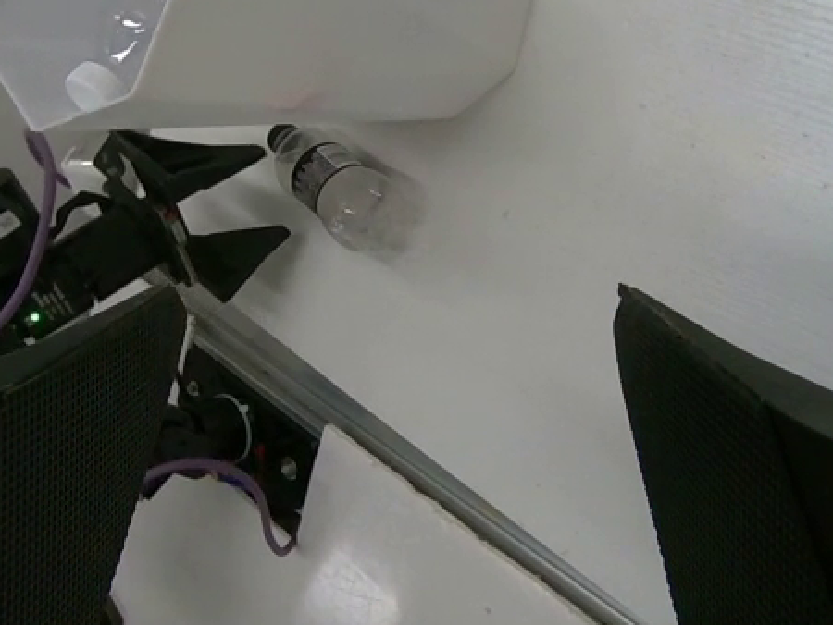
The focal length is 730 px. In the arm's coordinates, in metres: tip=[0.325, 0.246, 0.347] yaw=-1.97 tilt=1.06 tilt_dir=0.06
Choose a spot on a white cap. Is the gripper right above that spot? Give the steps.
White cap: pixel (91, 85)
Going straight down, the gripper lands at: (778, 252)
Offset right in the image ≈ -0.254 m
Offset up in the image ≈ 0.083 m
Image right, in the arm's axes = (cos(yaw), sin(yaw)) = (cos(-1.97), sin(-1.97)) = (-0.389, -0.921)
Image up, in the arm's axes = (-sin(yaw), cos(yaw)) = (0.921, -0.389)
Move = offset right * image right + offset up * image up = -0.254 * (-0.389, -0.921) + 0.083 * (0.921, -0.389) = (0.175, 0.202) m
Goal = tip + move = (0.325, 0.246) + (0.175, 0.202) = (0.500, 0.448) m
Length of the move = sqrt(0.175^2 + 0.202^2) = 0.267 m
Lined up (within 0.02 m)? 0.267 >= 0.02, so no
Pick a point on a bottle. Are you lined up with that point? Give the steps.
Bottle: pixel (360, 204)
Going straight down, the gripper lands at: (778, 252)
Offset right in the image ≈ -0.283 m
Offset up in the image ≈ 0.029 m
Image right, in the arm's axes = (cos(yaw), sin(yaw)) = (cos(-1.97), sin(-1.97)) = (-0.389, -0.921)
Image up, in the arm's axes = (-sin(yaw), cos(yaw)) = (0.921, -0.389)
Move = offset right * image right + offset up * image up = -0.283 * (-0.389, -0.921) + 0.029 * (0.921, -0.389) = (0.137, 0.249) m
Goal = tip + move = (0.325, 0.246) + (0.137, 0.249) = (0.462, 0.495) m
Length of the move = sqrt(0.137^2 + 0.249^2) = 0.284 m
Lined up (within 0.02 m)? 0.284 >= 0.02, so no
